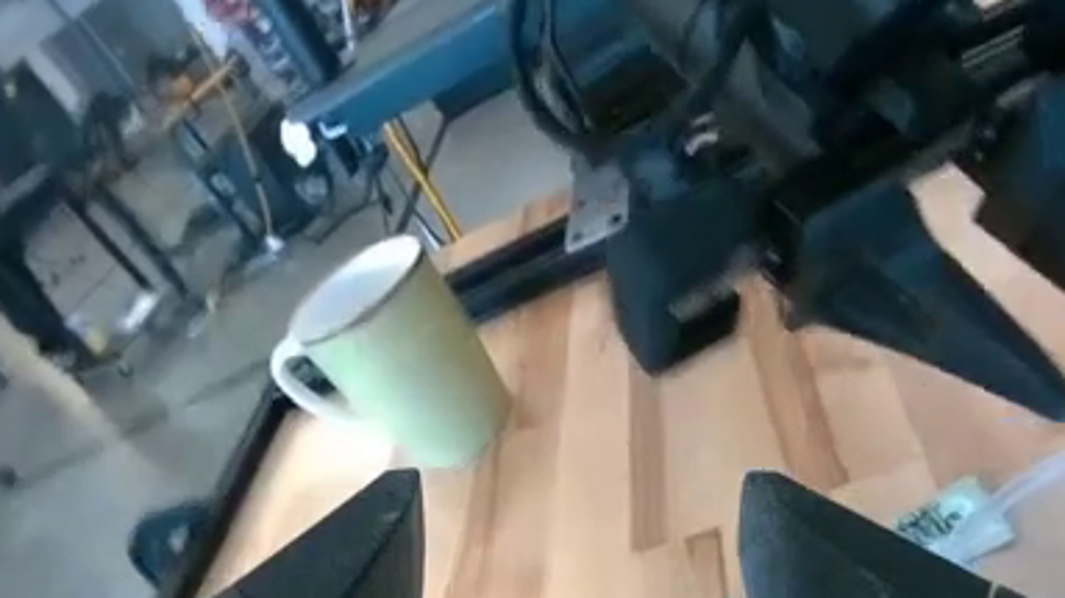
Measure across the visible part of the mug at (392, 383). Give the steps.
Actual size ≈ 13.1 cm
Endpoints: (327, 280), (445, 465)
Apparent size = √((445 - 327)² + (465 - 280)²) = 219 px
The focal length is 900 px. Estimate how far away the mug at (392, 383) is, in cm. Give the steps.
Depth = focal length · actual size / apparent size = 900 · 13.1 / 219 = 53.8 cm
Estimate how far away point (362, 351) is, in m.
0.498
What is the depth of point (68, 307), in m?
3.971
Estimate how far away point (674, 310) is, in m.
0.240
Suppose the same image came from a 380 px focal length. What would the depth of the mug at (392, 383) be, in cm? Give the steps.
Depth = focal length · actual size / apparent size = 380 · 13.1 / 219 = 22.7 cm
